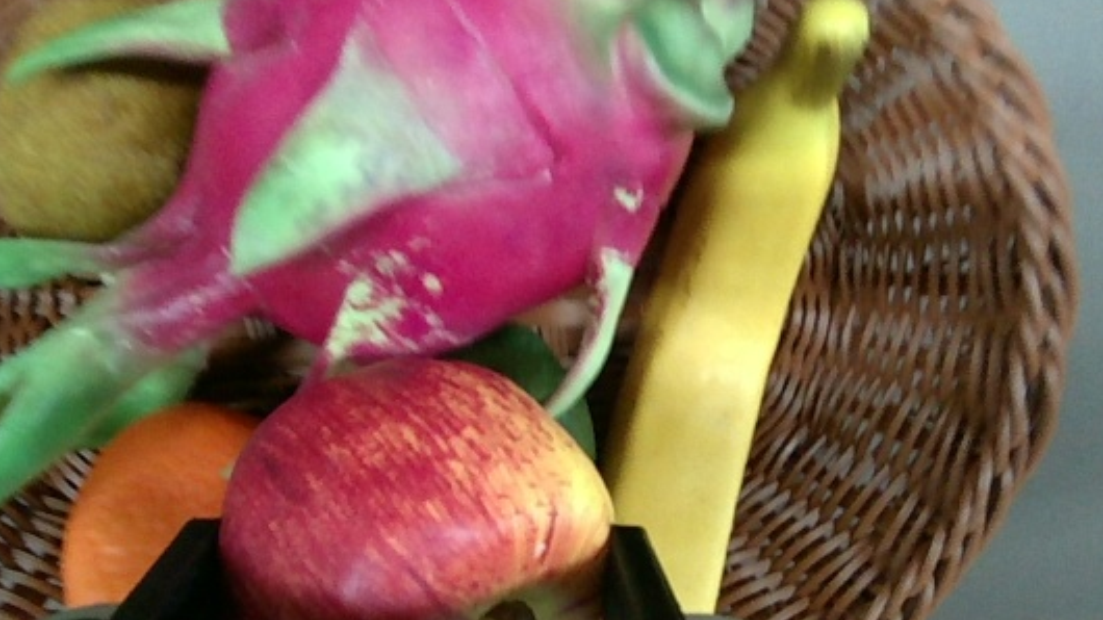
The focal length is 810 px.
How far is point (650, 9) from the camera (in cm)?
14.9
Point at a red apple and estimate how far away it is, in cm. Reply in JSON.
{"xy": [408, 544], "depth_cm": 12.8}
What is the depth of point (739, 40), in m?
0.164
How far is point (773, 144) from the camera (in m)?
0.198
